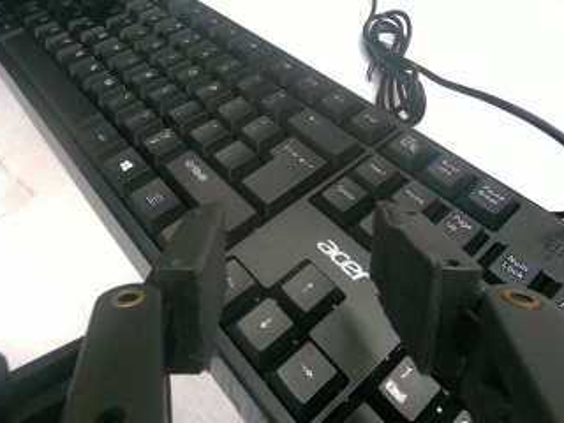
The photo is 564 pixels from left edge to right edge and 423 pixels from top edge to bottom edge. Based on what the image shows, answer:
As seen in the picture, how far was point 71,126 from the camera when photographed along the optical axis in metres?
0.179

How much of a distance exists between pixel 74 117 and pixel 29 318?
3.80 inches

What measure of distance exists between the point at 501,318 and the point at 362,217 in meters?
0.086

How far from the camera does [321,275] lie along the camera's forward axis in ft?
0.431

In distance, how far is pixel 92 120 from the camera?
179mm

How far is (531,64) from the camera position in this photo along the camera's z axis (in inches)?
9.98

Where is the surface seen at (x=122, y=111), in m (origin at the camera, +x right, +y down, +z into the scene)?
(-0.077, -0.048, 0.181)

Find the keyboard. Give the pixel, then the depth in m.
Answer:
(201, 113), 0.180 m

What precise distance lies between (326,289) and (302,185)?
0.150 feet

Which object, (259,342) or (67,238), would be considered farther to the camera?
(67,238)

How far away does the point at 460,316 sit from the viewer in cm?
7.2

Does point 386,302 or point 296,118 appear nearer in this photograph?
point 386,302

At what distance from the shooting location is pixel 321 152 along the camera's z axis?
167 millimetres

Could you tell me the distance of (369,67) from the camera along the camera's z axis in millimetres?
240

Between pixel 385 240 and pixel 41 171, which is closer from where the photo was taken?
pixel 385 240

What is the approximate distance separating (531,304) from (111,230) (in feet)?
0.495

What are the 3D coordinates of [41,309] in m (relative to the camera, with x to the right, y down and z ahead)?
(-0.091, 0.037, 0.141)

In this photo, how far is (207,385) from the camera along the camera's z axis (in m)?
0.127

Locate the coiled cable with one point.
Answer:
[395,60]
